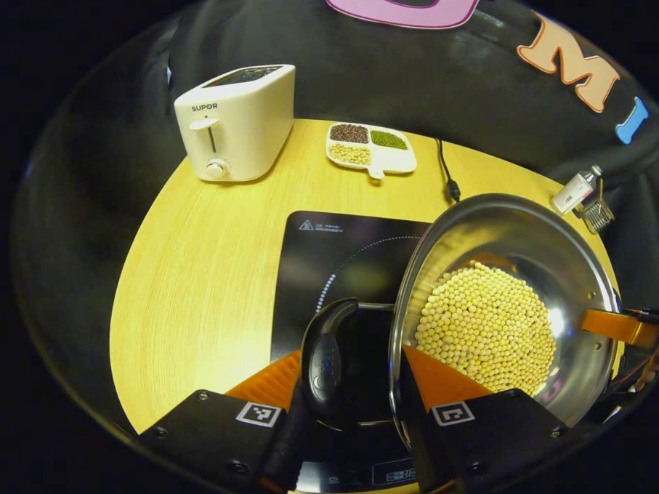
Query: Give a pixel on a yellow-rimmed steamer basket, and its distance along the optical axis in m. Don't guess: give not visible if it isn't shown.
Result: not visible
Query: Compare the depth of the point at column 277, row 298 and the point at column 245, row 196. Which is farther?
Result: The point at column 245, row 196 is farther.
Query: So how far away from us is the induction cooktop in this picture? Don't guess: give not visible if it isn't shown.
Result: The depth is 0.208 m.
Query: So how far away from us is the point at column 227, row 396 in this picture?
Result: Somewhere near 0.068 m.
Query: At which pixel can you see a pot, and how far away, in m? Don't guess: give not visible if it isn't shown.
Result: column 509, row 238, 0.173 m
